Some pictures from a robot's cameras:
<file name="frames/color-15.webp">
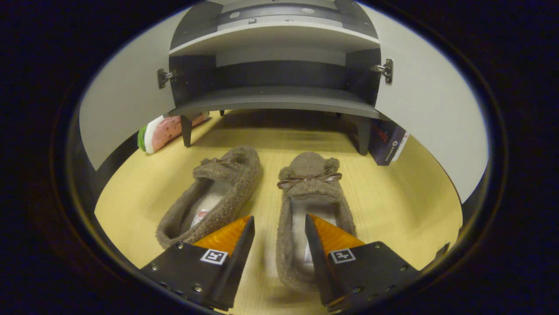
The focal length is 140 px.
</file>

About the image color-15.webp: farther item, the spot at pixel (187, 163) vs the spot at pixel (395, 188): The spot at pixel (187, 163)
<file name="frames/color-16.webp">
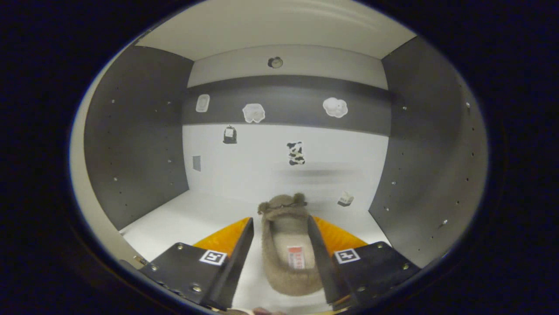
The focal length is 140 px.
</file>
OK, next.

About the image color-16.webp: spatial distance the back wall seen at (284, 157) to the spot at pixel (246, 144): 8.8 cm
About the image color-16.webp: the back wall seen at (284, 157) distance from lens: 28.9 cm
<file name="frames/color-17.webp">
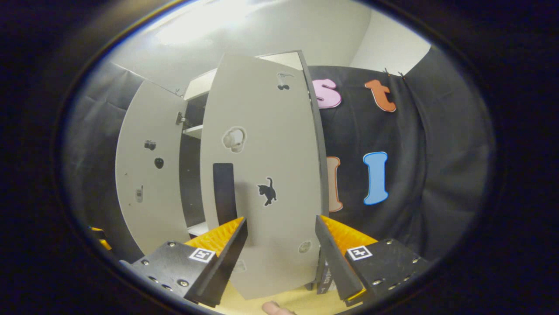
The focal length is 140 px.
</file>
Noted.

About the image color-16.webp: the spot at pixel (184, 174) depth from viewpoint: 33.5 cm
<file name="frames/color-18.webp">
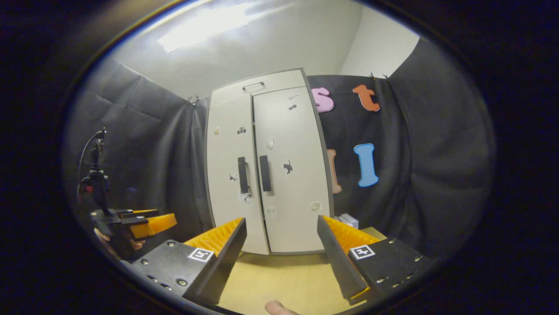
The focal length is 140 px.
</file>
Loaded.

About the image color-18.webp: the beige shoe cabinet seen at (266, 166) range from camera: 54.1 cm
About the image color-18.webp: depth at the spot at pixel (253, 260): 54.5 cm
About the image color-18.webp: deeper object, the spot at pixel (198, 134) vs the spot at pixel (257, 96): The spot at pixel (198, 134)
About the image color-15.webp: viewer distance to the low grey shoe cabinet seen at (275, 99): 24.1 cm
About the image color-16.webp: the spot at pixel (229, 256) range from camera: 6.9 cm
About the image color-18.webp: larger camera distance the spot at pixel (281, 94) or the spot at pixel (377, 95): The spot at pixel (377, 95)
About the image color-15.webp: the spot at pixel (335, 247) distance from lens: 7.5 cm
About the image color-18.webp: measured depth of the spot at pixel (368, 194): 80.8 cm
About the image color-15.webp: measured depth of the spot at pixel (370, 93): 24.5 cm
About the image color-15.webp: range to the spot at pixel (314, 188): 15.2 cm
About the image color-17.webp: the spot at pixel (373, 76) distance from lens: 63.5 cm
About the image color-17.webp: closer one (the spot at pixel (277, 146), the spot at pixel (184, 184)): The spot at pixel (277, 146)
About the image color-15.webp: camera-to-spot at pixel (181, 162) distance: 27.3 cm
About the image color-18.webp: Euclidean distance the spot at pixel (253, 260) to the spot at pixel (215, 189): 47.0 cm
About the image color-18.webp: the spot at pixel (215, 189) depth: 57.6 cm
